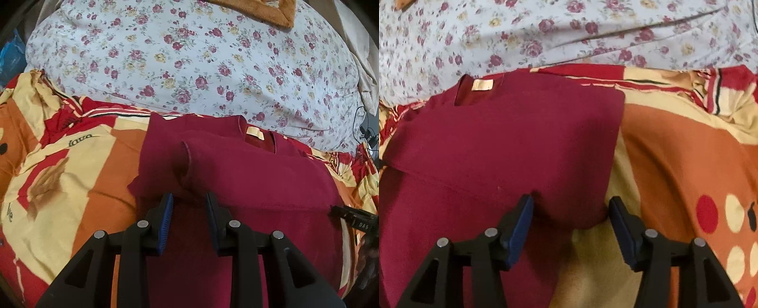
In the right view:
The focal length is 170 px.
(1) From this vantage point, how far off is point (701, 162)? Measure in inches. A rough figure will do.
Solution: 5 inches.
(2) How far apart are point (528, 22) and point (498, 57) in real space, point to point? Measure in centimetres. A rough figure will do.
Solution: 9 centimetres.
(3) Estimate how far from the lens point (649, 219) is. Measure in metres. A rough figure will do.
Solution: 0.11 metres.
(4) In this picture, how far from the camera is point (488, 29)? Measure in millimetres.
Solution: 222 millimetres.
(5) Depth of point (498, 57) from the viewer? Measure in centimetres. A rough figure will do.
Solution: 26 centimetres.
